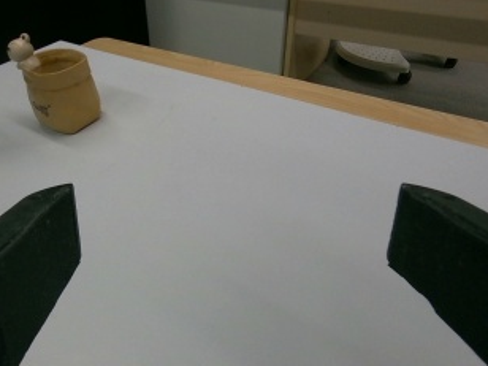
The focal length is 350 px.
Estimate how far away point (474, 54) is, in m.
1.145
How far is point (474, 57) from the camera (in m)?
1.151
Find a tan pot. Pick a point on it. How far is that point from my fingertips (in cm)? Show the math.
Where the fingertips would meet: at (229, 195), depth ~ 11.2 cm
Tan pot: at (64, 97), depth ~ 38.3 cm
Forward = object depth - fingertip depth = 38.3 - 11.2 = 27.1 cm
Right of the fingertips ~ -16.2 cm
Down from the fingertips ~ -9.3 cm
Straight-line distance = sqrt(forward**2 + right**2 + down**2) = sqrt(27.1**2 + (-16.2)**2 + (-9.3)**2) = 32.9 cm
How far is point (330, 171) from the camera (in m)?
0.329
